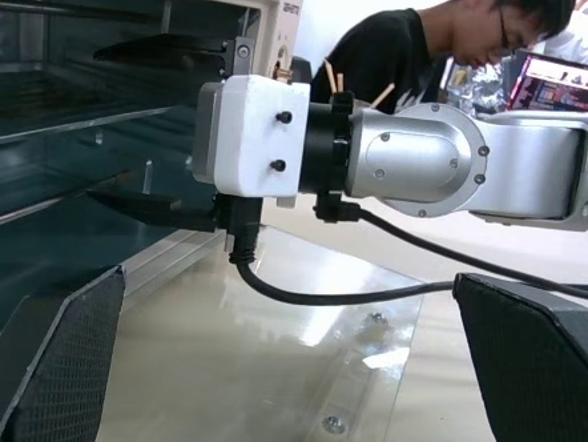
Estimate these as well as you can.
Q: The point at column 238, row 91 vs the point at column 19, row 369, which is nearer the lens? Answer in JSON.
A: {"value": "point at column 19, row 369"}
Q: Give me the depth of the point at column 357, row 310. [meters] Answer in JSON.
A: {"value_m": 0.359}
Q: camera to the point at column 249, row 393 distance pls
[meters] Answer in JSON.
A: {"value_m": 0.264}
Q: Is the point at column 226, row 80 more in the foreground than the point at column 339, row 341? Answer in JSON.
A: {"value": true}
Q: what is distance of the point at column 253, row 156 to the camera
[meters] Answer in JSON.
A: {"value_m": 0.235}
